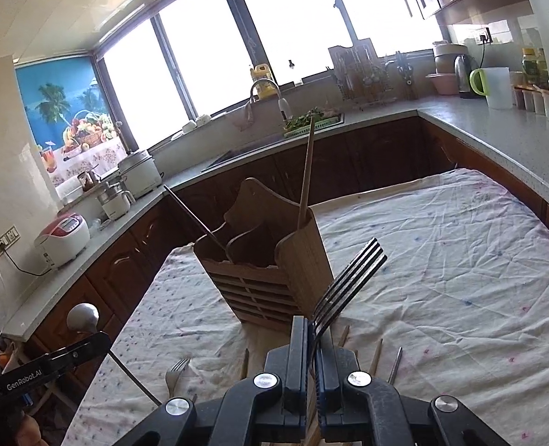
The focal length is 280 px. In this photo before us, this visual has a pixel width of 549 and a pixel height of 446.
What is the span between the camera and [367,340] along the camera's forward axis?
28.3cm

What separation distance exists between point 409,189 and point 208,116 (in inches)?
70.52

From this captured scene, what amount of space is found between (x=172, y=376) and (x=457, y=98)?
1539mm

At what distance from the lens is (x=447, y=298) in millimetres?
279

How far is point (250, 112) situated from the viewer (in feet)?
5.87

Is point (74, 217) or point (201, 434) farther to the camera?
point (74, 217)

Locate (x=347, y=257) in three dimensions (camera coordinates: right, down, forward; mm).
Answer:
(114, 54, 431)

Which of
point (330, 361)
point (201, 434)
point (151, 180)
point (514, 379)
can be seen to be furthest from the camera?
point (151, 180)

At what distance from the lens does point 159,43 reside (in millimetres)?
1846

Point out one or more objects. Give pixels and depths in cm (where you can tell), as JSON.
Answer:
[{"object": "holder", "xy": [263, 270], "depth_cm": 28.0}, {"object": "kitchen counter", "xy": [531, 141], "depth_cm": 42.5}, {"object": "steel fork", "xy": [349, 280]}]

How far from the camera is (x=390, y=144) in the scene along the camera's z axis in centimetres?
119.5

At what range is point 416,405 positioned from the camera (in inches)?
2.42

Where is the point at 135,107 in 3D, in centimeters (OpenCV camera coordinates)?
(-124.3, -103.2, 215.8)

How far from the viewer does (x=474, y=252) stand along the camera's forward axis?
1.041 ft

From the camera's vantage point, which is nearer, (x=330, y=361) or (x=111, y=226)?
(x=330, y=361)

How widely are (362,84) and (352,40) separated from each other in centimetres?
49.7

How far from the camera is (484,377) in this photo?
0.18 m

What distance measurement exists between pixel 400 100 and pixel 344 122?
1.402ft
